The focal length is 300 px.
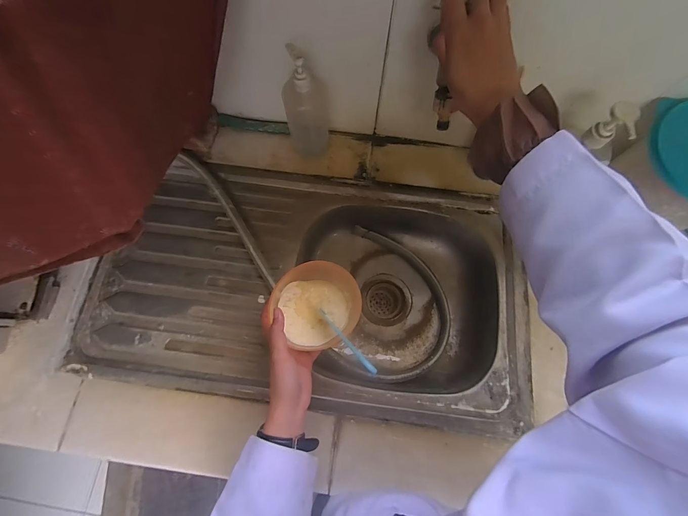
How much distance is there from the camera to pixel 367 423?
45.2 centimetres

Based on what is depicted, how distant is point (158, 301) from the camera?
0.51m

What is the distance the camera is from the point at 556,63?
1.367 ft

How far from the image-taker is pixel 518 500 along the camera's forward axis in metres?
0.21

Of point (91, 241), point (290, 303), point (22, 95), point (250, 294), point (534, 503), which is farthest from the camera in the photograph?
point (250, 294)

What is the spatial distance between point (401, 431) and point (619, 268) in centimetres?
35.6

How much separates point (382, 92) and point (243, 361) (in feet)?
1.62

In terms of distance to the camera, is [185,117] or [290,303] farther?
[290,303]

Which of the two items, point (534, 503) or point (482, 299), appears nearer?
point (534, 503)

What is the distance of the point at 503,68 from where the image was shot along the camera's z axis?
0.30 meters

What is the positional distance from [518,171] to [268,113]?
484mm

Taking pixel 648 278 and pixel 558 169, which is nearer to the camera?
pixel 648 278

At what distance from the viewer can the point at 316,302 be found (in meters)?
0.45

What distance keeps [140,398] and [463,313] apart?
57.5cm

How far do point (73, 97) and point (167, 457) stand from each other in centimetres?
46.3

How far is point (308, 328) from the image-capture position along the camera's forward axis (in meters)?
0.44

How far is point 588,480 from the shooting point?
19.1cm

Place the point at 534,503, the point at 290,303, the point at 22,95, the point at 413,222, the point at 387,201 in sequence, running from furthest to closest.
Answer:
the point at 413,222
the point at 387,201
the point at 290,303
the point at 534,503
the point at 22,95

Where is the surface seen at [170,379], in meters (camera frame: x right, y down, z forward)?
(-0.269, 0.189, 0.468)

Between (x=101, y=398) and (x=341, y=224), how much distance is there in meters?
0.50

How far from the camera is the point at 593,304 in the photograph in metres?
0.24

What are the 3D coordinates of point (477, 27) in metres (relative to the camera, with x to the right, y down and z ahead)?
(0.133, -0.230, 0.299)

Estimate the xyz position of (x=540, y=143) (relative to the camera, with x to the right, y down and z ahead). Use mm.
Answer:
(177, -103, 271)
